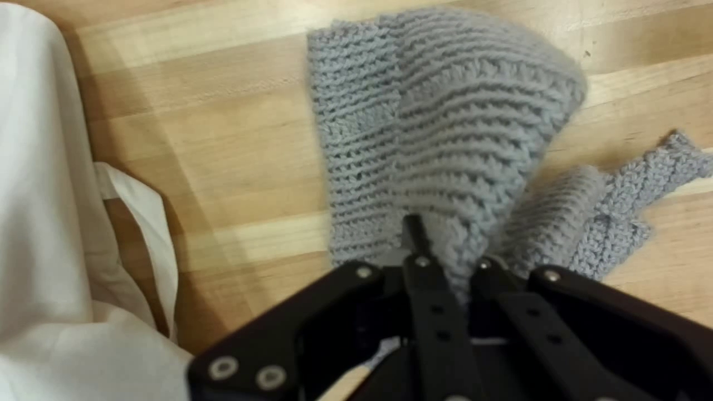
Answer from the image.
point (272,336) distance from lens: 0.092 m
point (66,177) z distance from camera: 0.226 m
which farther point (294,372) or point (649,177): point (649,177)
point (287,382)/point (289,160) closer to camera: point (287,382)
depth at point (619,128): 0.243 m
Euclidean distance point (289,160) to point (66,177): 0.123 m
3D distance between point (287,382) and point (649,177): 0.238 m
